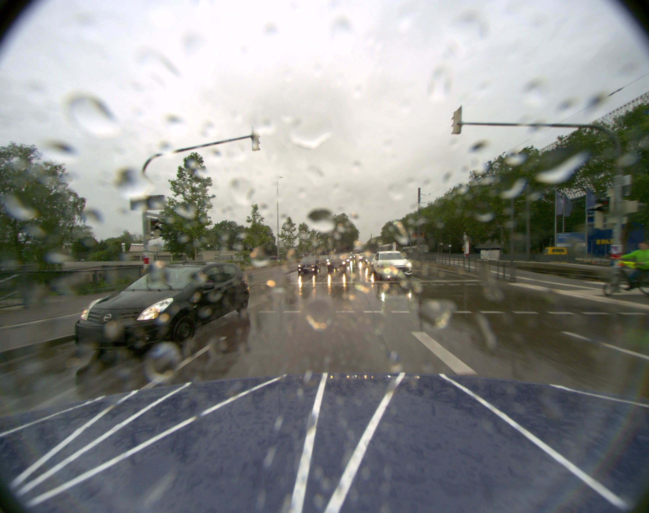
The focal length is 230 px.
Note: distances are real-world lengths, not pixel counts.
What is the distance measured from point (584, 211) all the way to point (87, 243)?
104506 millimetres

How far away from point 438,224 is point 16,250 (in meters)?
74.5

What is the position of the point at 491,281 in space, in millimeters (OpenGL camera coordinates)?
(8662, -1171, -11901)

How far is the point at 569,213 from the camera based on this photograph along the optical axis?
36071 millimetres

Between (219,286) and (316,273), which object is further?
(316,273)

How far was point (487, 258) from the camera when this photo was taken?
3316 cm

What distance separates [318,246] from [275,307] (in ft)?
188

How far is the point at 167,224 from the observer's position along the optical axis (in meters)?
14.9

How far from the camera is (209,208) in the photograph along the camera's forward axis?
1574 cm

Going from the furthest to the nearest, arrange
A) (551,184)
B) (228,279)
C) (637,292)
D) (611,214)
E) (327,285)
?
(551,184), (327,285), (611,214), (637,292), (228,279)

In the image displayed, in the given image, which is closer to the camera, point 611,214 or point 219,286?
point 219,286

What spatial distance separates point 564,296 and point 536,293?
30.9 inches

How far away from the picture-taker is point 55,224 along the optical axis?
27.0 m

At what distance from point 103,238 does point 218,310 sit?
77898 mm

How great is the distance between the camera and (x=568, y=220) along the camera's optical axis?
3841cm

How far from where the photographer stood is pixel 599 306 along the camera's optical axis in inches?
259

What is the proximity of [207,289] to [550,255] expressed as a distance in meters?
31.2

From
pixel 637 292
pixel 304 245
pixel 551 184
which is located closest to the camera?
pixel 637 292

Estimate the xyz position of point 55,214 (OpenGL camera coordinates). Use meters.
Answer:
(-31.03, 5.09, -26.14)

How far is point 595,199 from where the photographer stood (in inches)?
1289

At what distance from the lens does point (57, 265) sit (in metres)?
27.1

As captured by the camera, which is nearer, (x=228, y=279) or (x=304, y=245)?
(x=228, y=279)

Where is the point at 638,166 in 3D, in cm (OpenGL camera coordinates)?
(3813, 1126, -2777)
